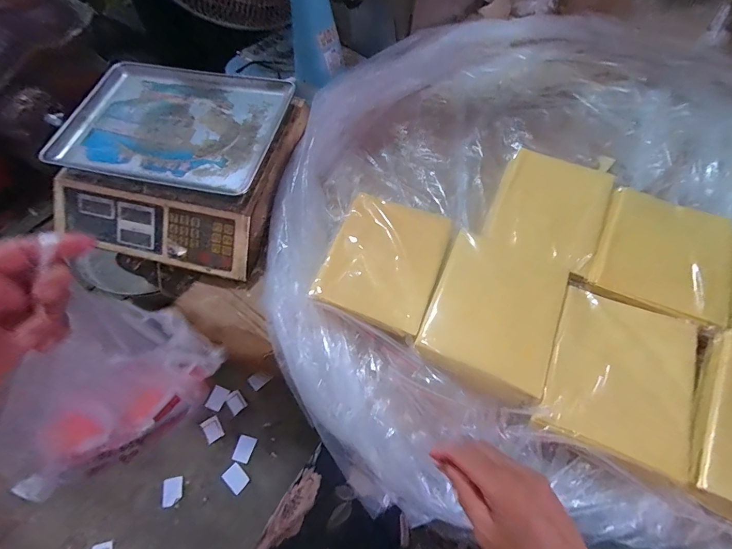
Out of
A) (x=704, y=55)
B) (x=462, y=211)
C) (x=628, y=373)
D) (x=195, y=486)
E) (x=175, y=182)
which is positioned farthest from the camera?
(x=195, y=486)

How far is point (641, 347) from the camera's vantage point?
1.518ft

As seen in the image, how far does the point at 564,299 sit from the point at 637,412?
0.15m

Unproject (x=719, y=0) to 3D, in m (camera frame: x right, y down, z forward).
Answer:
(0.651, -0.507, 0.699)

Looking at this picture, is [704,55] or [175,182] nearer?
[175,182]

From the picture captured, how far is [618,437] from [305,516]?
36.9cm

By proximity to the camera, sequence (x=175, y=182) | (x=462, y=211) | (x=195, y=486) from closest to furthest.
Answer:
(x=175, y=182) < (x=462, y=211) < (x=195, y=486)

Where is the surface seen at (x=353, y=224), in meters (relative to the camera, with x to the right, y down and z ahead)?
(-0.018, -0.074, 0.553)

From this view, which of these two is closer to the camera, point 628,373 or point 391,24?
point 628,373

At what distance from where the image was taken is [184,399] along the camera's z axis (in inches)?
17.88

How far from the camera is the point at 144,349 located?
42.4cm

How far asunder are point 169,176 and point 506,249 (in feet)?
1.63

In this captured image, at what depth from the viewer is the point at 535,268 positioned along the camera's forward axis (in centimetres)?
53.9

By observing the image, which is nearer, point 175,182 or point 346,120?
point 175,182

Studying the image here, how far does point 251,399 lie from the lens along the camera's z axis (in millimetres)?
928

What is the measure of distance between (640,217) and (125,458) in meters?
0.75

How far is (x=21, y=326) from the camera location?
9.46 inches

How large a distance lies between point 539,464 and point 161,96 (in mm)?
761

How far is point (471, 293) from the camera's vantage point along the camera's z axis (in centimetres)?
51.7

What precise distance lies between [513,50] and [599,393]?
0.71 m

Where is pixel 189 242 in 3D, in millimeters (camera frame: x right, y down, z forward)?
(-261, -48, 552)

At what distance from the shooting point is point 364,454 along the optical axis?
0.44 m

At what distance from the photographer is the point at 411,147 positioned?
68.0cm
